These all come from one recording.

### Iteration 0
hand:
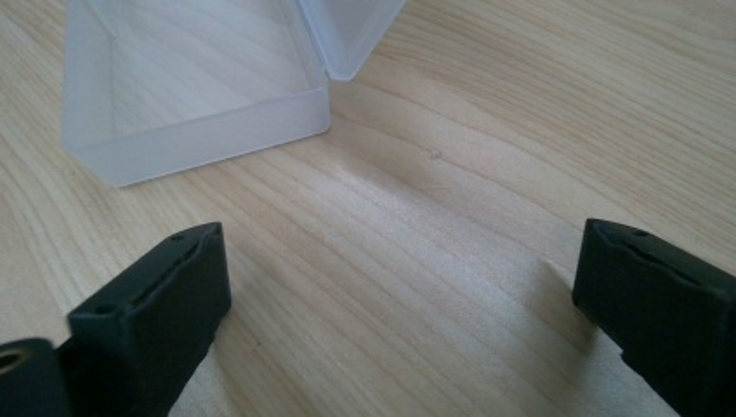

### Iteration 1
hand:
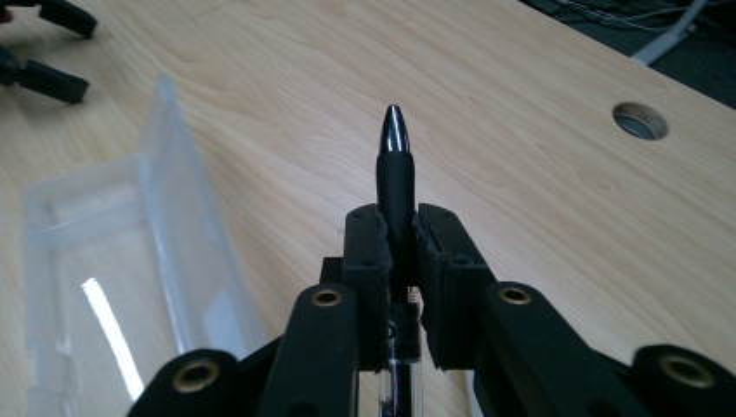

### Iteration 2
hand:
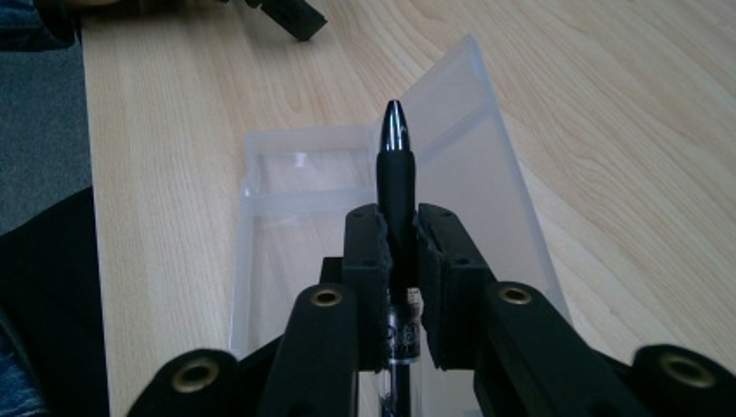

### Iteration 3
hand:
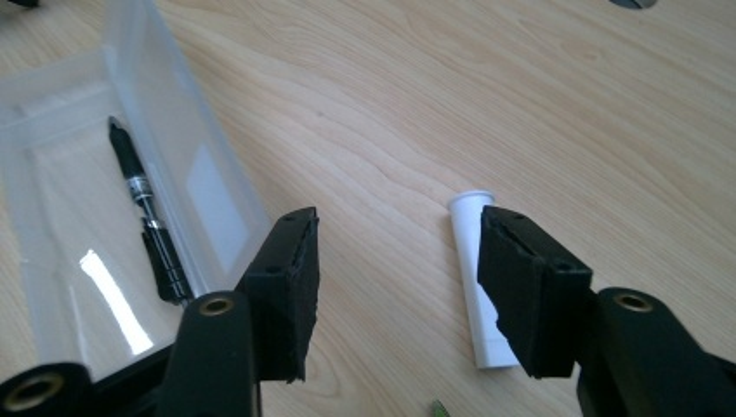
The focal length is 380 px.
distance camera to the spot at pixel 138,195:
22 cm
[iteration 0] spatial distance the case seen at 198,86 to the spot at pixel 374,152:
7 cm
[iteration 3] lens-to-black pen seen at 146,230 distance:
21 cm
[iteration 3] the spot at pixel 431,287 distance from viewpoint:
21 cm
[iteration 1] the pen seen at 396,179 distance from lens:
10 cm
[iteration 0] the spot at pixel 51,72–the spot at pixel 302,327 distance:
13 cm
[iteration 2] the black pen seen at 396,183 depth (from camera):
10 cm
